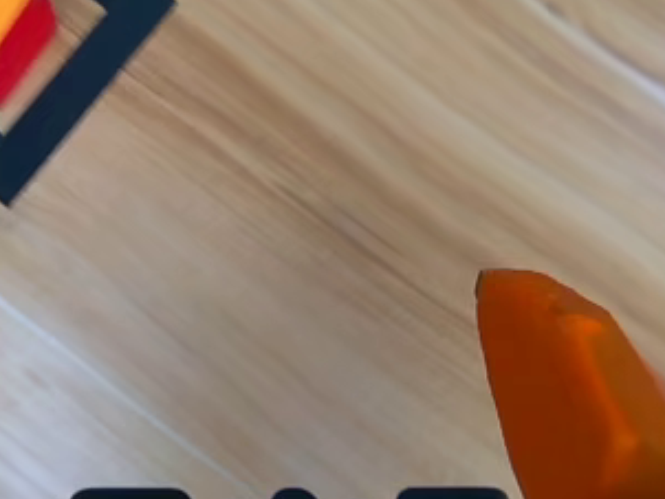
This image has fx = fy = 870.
depth of the spot at (639, 385) (inches): 4.5
the spot at (115, 464) range from camera (inches): 11.9
the spot at (298, 3) observed depth (inches): 13.3
straight-line distance the spot at (408, 170) to the spot at (115, 464) (inches): 6.1
the spot at (661, 60) distance from viewpoint (inches): 14.2
the spot at (146, 253) → the spot at (520, 229) length (inches): 5.6
measured distance the spot at (661, 60) to the spot at (639, 385) (inches): 10.9
estimated depth of the spot at (520, 229) (inches): 13.5
